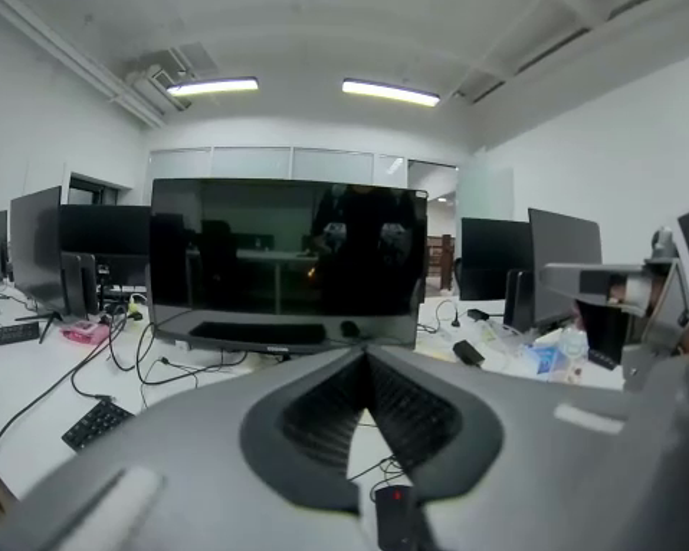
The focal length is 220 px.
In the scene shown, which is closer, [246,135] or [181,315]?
[181,315]

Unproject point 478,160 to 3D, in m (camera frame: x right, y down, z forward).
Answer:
(1.922, -1.607, 2.508)

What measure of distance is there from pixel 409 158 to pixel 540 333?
9.138ft

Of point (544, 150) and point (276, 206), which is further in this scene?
point (544, 150)

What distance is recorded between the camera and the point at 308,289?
43.0cm

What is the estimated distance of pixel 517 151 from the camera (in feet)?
6.58

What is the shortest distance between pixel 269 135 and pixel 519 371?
10.742 feet

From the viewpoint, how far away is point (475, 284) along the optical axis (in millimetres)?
840

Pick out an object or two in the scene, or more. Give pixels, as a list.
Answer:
- mouse (391,520)

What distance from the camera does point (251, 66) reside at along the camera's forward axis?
81.93 inches

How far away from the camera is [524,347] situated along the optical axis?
1.704 ft

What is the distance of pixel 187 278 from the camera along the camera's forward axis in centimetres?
40.6

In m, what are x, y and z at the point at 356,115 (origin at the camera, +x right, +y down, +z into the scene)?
(0.142, -2.194, 2.503)

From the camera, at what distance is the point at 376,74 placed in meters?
2.26

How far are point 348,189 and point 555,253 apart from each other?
0.69 m

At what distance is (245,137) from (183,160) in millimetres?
977

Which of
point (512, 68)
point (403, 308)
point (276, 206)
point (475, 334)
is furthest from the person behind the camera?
point (512, 68)

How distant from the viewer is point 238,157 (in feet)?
8.17
